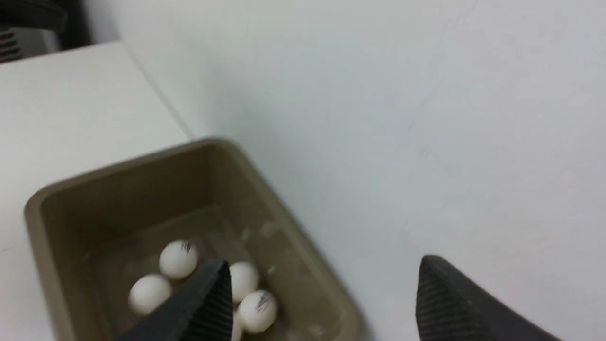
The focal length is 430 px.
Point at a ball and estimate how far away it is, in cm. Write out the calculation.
Pixel: (177, 263)
Opposite edges: (169, 278), (188, 241)
Span in the image = √((188 − 169)² + (278 − 241)²) = 42 px
True span ≈ 4.4 cm
Distance = focal length × true span / span in the image = 430 × 4.4 / 42 = 45.0 cm
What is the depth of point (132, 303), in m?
0.438
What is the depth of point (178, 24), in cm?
55.4
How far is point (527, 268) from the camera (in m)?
0.245
